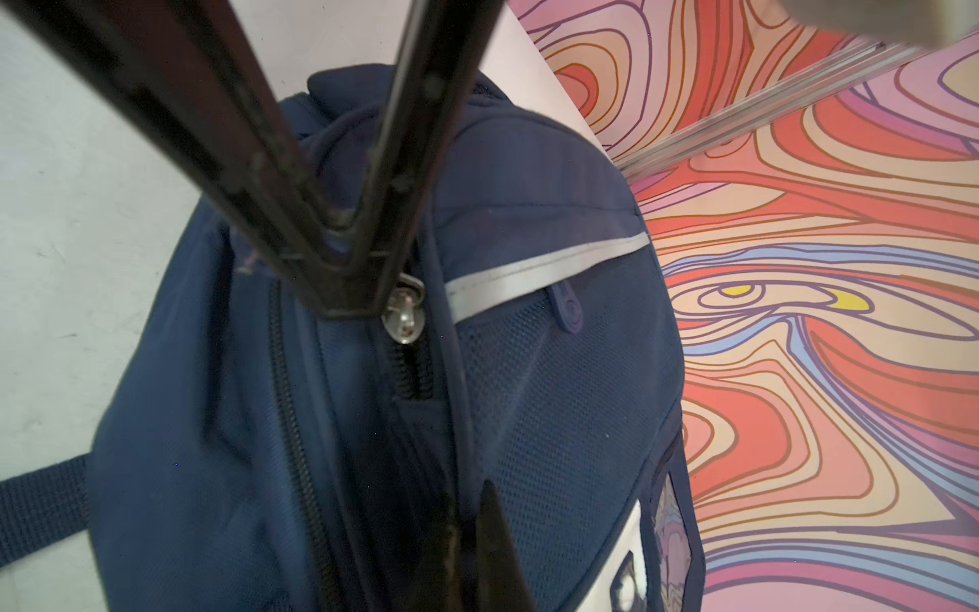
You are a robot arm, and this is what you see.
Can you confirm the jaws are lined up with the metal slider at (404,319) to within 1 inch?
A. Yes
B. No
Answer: B.
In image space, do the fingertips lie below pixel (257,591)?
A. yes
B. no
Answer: B.
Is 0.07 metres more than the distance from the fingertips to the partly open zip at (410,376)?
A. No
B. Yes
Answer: B.
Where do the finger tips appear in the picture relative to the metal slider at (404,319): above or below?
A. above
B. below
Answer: B.
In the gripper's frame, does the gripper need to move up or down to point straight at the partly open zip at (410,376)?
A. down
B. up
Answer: B.
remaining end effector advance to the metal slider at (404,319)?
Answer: 1.4 centimetres.
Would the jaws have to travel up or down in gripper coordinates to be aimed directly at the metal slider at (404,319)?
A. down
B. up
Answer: B.
